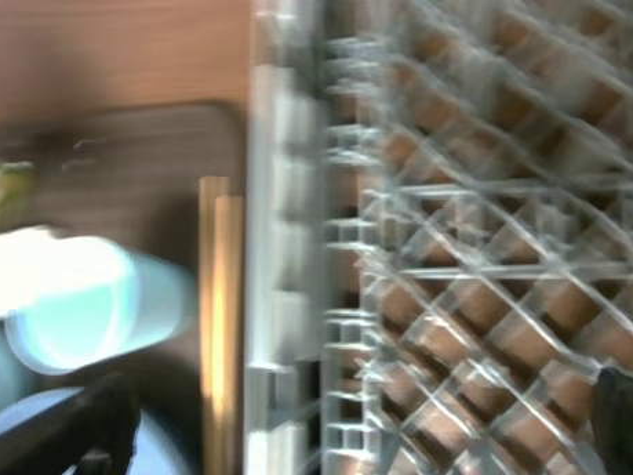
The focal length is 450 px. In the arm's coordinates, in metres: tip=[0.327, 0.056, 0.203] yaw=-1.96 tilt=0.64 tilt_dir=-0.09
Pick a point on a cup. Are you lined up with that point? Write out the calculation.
Cup: pixel (112, 304)
Spot straight below the gripper: (435, 354)
Gap right in the picture ≈ -0.189 m
Gap up in the picture ≈ 0.029 m
Picture right, in the arm's axes = (cos(yaw), sin(yaw)) = (cos(-1.96), sin(-1.96)) = (-0.379, -0.925)
Picture up, in the arm's axes = (-sin(yaw), cos(yaw)) = (0.925, -0.379)
Move = gap right · picture right + gap up · picture up = -0.189 · (-0.379, -0.925) + 0.029 · (0.925, -0.379) = (0.098, 0.164) m
Goal = tip + move = (0.327, 0.056) + (0.098, 0.164) = (0.425, 0.220) m
Distance to move = √(0.098² + 0.164²) = 0.191 m
Lined up (within 0.02 m)? 0.191 ≥ 0.02, so no
